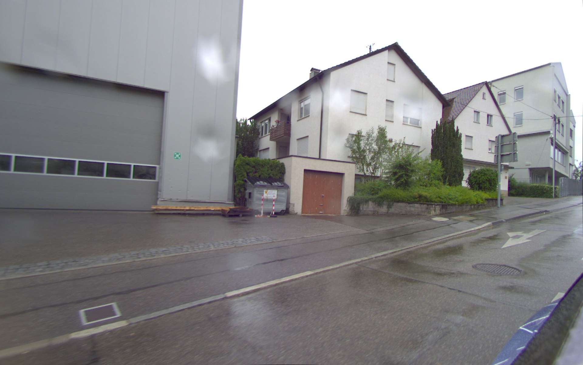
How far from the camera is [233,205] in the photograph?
13.9m

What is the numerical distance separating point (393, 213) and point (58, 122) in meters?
14.4

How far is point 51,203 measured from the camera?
1151cm

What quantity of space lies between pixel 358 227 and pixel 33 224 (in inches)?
362

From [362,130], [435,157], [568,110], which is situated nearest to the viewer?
[362,130]

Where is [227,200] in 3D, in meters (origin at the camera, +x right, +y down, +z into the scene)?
(-2.76, 0.97, 13.94)

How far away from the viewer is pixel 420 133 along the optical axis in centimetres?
2192

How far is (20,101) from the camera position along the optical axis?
1118cm

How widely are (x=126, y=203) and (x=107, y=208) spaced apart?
0.72m

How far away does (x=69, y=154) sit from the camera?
1178cm

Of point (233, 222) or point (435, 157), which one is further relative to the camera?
point (435, 157)

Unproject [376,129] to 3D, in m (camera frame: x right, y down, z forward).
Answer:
(5.88, -3.14, 19.85)

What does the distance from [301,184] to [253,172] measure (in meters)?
2.38

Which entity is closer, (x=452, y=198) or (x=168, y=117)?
(x=168, y=117)

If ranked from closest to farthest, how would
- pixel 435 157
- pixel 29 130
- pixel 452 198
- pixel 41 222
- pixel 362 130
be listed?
pixel 41 222, pixel 29 130, pixel 452 198, pixel 362 130, pixel 435 157

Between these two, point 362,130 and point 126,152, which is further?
point 362,130

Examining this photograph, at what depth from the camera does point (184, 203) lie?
42.9 feet

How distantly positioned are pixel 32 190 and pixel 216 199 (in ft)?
22.4

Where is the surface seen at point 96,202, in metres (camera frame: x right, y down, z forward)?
(-7.68, 0.90, 12.13)

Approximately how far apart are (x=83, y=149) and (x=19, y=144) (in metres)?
1.98

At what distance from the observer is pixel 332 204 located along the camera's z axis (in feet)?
51.2

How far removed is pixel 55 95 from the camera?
11609 millimetres

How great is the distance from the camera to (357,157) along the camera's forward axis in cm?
1722
